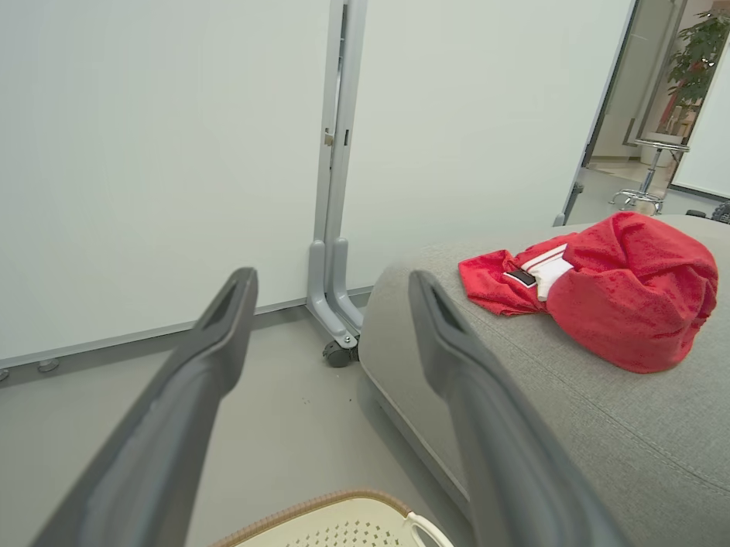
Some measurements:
Between the point at (x=440, y=463) and the point at (x=665, y=264), the more distant from the lens is the point at (x=440, y=463).
Between the point at (x=571, y=52) and the point at (x=150, y=181), the more distant from the lens is the point at (x=571, y=52).
Between the point at (x=695, y=362) and the point at (x=675, y=502), the more distant from the lens is the point at (x=695, y=362).
In camera coordinates, the point at (x=397, y=131) has a depth of 0.90 m.
The straight-line distance between the point at (x=150, y=181) and the point at (x=571, y=52) is 1.17 m.
